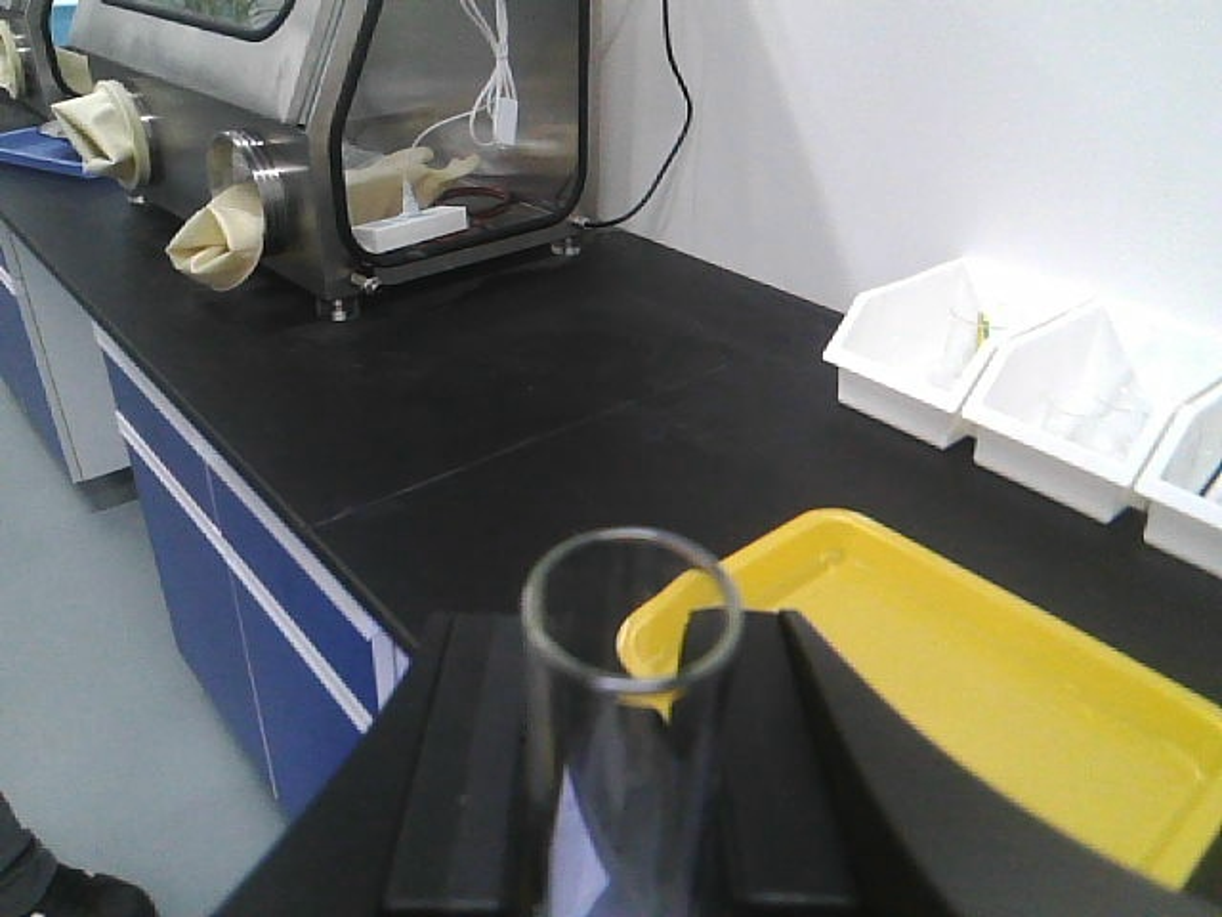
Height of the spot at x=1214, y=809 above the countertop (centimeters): 3.5
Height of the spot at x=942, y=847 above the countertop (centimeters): 41.0
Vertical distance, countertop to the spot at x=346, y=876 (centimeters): 40.4
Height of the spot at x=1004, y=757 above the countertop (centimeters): 0.0
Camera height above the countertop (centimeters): 47.2
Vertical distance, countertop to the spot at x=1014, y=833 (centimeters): 40.8
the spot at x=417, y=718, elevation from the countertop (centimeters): 39.7
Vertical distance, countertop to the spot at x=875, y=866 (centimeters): 40.5
